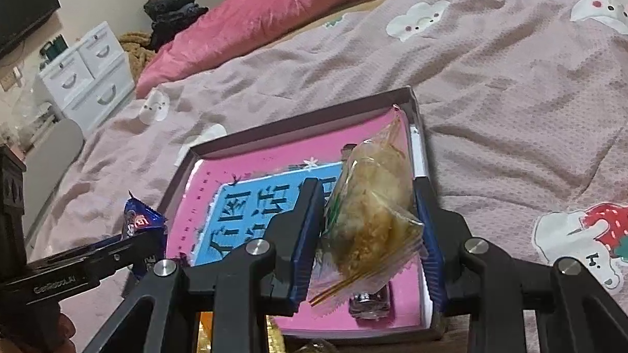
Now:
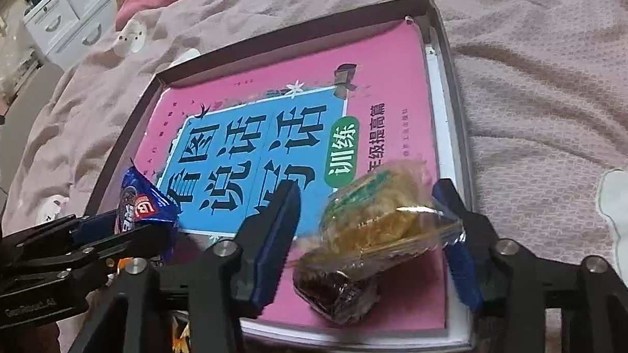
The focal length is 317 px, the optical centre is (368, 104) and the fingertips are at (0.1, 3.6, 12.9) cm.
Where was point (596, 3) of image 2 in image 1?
[545, 79]
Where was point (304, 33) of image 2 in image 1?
[315, 119]
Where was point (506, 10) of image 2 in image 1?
[471, 94]
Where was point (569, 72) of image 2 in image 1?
[515, 143]
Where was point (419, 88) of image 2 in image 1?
[404, 161]
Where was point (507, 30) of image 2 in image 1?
[469, 113]
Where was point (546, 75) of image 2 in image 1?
[498, 146]
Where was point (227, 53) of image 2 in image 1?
[252, 133]
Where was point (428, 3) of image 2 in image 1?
[409, 93]
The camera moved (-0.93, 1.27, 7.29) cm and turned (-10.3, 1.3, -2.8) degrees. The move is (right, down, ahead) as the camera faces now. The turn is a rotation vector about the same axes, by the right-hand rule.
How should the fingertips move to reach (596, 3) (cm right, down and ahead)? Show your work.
Match in image 1: (545, 79)
Lens distortion: too large to triangulate
Estimated depth ≈ 17.9 cm
Right of the camera ≈ 16.8 cm
Down from the camera ≈ -7.4 cm
Offset = (right, down, depth) - fingertips = (16.8, -7.4, 17.9) - (0.1, 3.6, 12.9) = (16.7, -11.0, 5.0) cm
Between the fingers? no
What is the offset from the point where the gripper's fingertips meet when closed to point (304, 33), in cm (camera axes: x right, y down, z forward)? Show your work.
Match in image 1: (315, 119)
Lens distortion: too large to triangulate
Estimated depth ≈ 25.8 cm
Right of the camera ≈ -5.4 cm
Down from the camera ≈ -6.0 cm
Offset = (right, down, depth) - fingertips = (-5.4, -6.0, 25.8) - (0.1, 3.6, 12.9) = (-5.5, -9.6, 12.9) cm
Between the fingers? no
